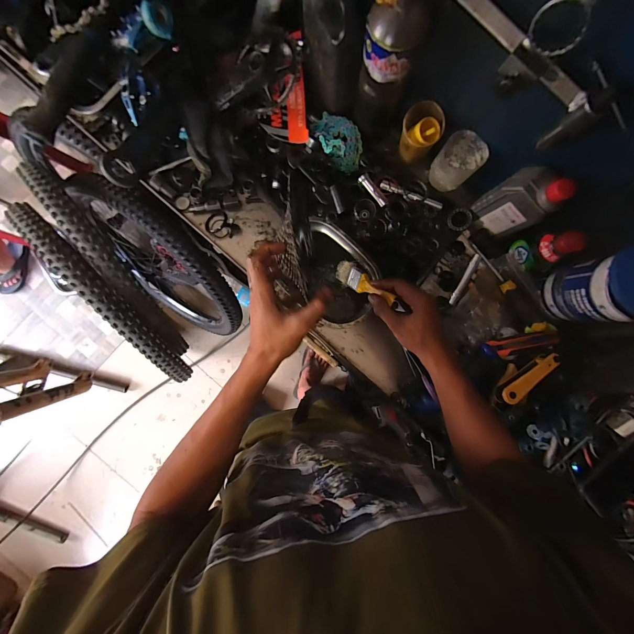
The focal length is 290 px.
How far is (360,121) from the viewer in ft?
1.78

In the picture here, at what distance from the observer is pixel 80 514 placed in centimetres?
133.1

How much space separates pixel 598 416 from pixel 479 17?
25.55 inches

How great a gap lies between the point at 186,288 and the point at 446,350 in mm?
1160

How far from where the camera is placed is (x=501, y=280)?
0.56 meters

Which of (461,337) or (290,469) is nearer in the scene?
(290,469)

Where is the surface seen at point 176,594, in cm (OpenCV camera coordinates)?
(-9.3, 18.4, 19.6)

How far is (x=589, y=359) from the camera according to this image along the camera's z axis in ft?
1.78

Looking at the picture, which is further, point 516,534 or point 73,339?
point 73,339

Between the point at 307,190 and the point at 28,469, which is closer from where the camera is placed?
the point at 307,190

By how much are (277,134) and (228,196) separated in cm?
14.6

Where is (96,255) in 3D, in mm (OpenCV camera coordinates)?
(-540, -149, 721)

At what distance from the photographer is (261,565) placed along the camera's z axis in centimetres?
20.0

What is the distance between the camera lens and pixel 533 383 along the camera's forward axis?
0.52 metres

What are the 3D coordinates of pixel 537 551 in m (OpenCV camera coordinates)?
(0.156, 0.166, 0.209)

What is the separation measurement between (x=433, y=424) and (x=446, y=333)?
17.9 centimetres

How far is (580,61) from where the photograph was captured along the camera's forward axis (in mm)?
327

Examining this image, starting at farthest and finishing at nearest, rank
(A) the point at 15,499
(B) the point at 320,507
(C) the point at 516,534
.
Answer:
(A) the point at 15,499, (B) the point at 320,507, (C) the point at 516,534

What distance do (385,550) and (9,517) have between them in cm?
191.3

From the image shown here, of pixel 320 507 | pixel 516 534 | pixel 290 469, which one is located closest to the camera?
pixel 516 534

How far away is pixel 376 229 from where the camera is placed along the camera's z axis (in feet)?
1.89

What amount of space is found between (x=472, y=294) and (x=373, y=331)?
0.20 m

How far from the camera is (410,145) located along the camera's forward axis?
511 millimetres
